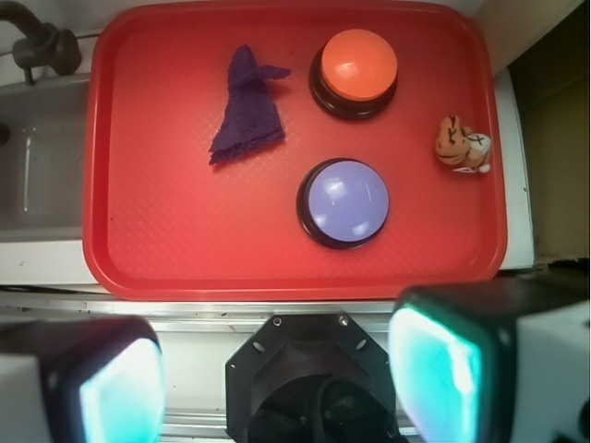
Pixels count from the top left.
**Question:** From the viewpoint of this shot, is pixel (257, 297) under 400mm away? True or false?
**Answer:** true

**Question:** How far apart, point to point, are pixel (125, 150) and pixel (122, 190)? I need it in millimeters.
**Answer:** 39mm

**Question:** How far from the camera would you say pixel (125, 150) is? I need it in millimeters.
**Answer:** Pixel (125, 150) sits about 293mm away.

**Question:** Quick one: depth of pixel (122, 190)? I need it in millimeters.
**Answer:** I'd estimate 291mm.

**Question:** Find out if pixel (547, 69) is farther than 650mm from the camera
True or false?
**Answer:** false

